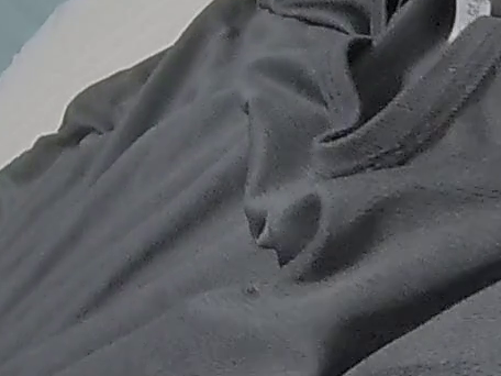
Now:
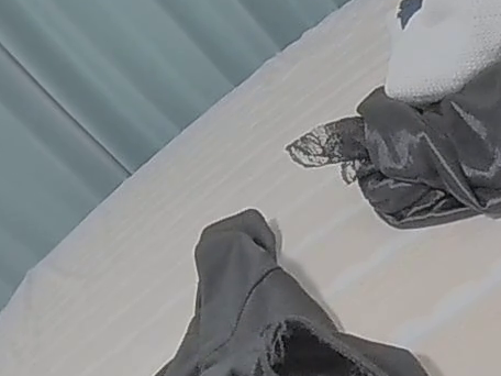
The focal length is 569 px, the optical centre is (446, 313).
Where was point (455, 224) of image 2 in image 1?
out of view
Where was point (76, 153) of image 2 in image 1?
out of view
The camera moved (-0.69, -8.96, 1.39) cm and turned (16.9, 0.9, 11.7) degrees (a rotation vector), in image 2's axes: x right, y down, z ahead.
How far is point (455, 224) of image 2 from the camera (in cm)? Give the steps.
Match in image 1: out of view, so can't triangulate
Depth by eye ≈ 30.6 cm
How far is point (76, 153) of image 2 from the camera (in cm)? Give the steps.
Match in image 1: out of view, so can't triangulate
Depth by eye ≈ 149.6 cm
